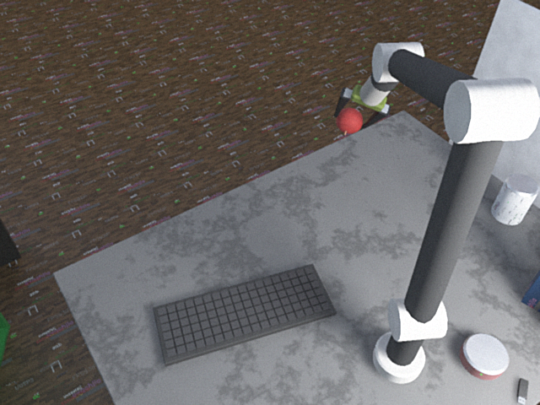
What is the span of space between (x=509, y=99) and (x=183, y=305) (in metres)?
0.735

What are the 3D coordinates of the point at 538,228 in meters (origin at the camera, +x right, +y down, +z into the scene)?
(0.652, 0.062, 1.224)

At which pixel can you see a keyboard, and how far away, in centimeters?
[240,313], 103.2 centimeters

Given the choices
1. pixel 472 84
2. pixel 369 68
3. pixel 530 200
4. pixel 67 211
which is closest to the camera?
pixel 472 84

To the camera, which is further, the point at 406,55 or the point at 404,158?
the point at 404,158

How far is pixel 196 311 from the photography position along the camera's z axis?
1.036 meters

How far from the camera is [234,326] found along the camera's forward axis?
3.321 feet

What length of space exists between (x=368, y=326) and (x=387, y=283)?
12.0cm

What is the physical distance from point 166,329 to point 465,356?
58.2cm

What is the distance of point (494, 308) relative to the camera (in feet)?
3.512

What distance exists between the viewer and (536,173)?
5.321 ft

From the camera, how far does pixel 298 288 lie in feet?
3.529

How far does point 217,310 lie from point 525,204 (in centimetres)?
74.5

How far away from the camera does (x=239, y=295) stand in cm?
106.0

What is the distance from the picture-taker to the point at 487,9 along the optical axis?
12.808 feet

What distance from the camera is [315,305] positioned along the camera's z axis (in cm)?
105.2

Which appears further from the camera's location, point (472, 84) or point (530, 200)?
point (530, 200)

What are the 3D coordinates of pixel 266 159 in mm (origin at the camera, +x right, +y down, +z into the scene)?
(-20, -228, 2700)
